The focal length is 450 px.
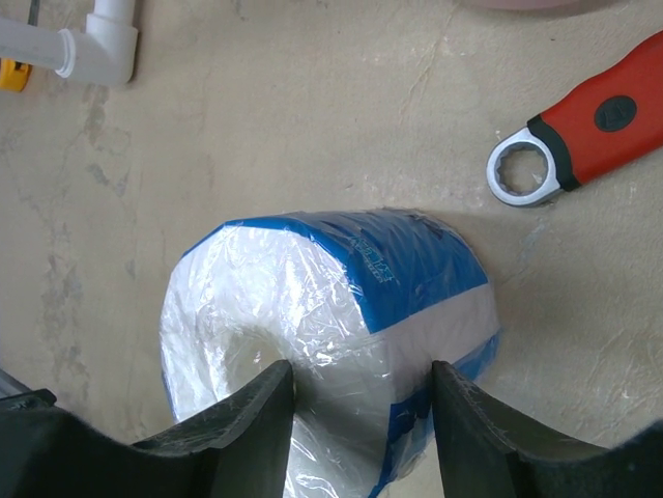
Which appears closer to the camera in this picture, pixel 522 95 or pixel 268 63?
pixel 522 95

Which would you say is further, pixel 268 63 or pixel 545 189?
pixel 268 63

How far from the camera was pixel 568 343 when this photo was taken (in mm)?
186

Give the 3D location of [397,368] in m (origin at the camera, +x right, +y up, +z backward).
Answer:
(0.019, -0.034, -0.125)

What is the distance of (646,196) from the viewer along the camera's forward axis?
16.3 centimetres

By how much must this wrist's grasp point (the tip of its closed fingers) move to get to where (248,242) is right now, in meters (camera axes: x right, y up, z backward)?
(-0.038, 0.040, -0.006)

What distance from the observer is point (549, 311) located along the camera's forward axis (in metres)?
0.19

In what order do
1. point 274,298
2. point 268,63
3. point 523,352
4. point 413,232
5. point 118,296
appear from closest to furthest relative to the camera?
point 274,298
point 413,232
point 523,352
point 268,63
point 118,296

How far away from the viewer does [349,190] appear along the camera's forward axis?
25.2cm

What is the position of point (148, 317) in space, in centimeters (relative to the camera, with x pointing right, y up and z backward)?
(-15.4, -5.8, -39.4)

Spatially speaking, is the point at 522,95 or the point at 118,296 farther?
the point at 118,296

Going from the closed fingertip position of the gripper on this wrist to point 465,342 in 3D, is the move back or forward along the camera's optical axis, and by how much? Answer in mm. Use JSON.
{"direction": "forward", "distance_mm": 19}

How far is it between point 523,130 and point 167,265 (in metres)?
0.29

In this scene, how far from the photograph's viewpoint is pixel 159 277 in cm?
37.9

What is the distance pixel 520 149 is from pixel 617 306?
76 mm

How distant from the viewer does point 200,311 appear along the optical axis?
0.548 ft

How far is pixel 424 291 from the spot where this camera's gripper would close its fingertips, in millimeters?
31

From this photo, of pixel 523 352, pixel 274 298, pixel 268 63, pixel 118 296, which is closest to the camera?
pixel 274 298

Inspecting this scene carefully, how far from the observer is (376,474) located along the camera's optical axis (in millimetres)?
129

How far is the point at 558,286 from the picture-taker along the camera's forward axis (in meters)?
0.19

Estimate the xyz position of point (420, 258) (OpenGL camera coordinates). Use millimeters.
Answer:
(31, -3, -157)

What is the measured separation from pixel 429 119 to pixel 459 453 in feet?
0.54

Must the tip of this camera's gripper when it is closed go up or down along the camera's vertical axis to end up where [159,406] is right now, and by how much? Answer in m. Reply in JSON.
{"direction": "down", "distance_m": 0.097}

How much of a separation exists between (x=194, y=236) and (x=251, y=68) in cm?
12.8

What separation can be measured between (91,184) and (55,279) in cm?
13.7

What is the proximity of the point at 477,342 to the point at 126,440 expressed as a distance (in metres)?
0.39

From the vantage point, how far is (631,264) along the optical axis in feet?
0.55
